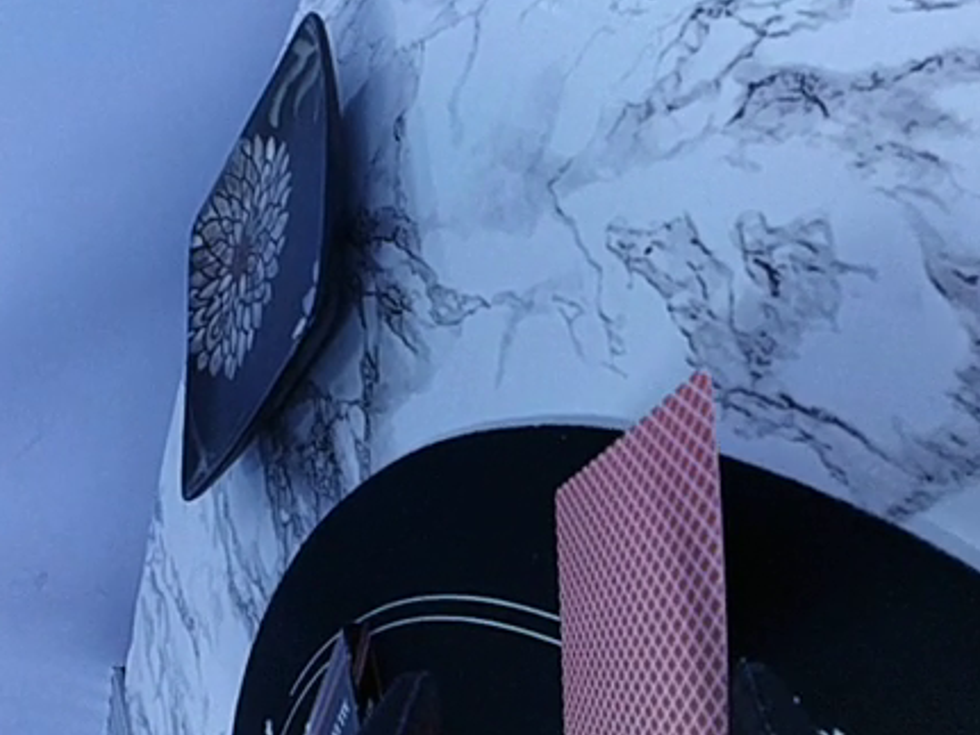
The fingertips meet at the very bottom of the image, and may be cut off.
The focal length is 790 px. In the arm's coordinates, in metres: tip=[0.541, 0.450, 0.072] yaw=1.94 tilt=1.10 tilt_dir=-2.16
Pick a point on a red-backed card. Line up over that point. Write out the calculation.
Red-backed card: at (642, 531)
Going straight down, the gripper lands at: (803, 667)
Offset right in the picture ≈ -0.014 m
Offset up in the picture ≈ 0.026 m
Picture right, in the arm's axes = (cos(yaw), sin(yaw)) = (cos(1.94), sin(1.94)) = (-0.361, 0.933)
Picture up, in the arm's axes = (-sin(yaw), cos(yaw)) = (-0.933, -0.361)
Move = offset right × picture right + offset up × picture up = -0.014 × (-0.361, 0.933) + 0.026 × (-0.933, -0.361) = (-0.019, -0.022) m
Goal = tip + move = (0.541, 0.450) + (-0.019, -0.022) = (0.522, 0.428) m
Distance to move = √((-0.019)² + (-0.022)²) = 0.029 m
Lined up before moving (within 0.02 m)? 0.029 ≥ 0.02, so no
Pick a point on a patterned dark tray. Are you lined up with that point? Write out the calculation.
Patterned dark tray: at (267, 226)
Going straight down, the gripper lands at: (803, 667)
Offset right in the picture ≈ -0.292 m
Offset up in the picture ≈ 0.198 m
Picture right, in the arm's axes = (cos(yaw), sin(yaw)) = (cos(1.94), sin(1.94)) = (-0.361, 0.933)
Picture up, in the arm's axes = (-sin(yaw), cos(yaw)) = (-0.933, -0.361)
Move = offset right × picture right + offset up × picture up = -0.292 × (-0.361, 0.933) + 0.198 × (-0.933, -0.361) = (-0.079, -0.344) m
Goal = tip + move = (0.541, 0.450) + (-0.079, -0.344) = (0.462, 0.106) m
Distance to move = √((-0.079)² + (-0.344)²) = 0.353 m
Lined up (within 0.02 m)? 0.353 ≥ 0.02, so no
